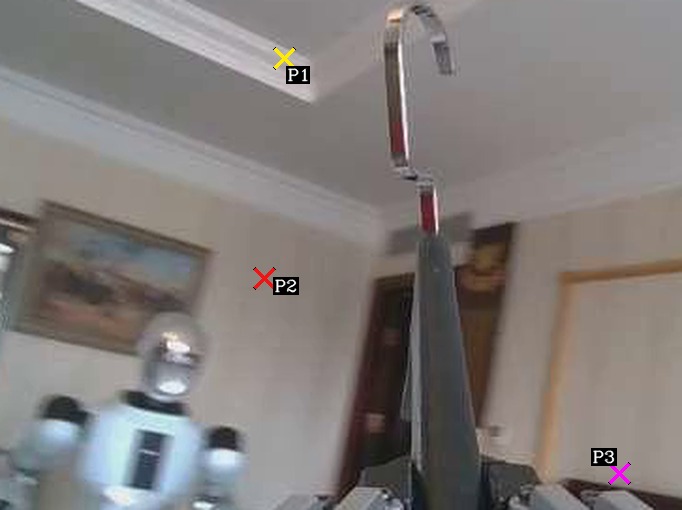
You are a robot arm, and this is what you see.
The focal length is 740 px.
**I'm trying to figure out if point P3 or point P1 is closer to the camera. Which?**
point P3

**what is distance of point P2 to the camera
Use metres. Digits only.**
4.01

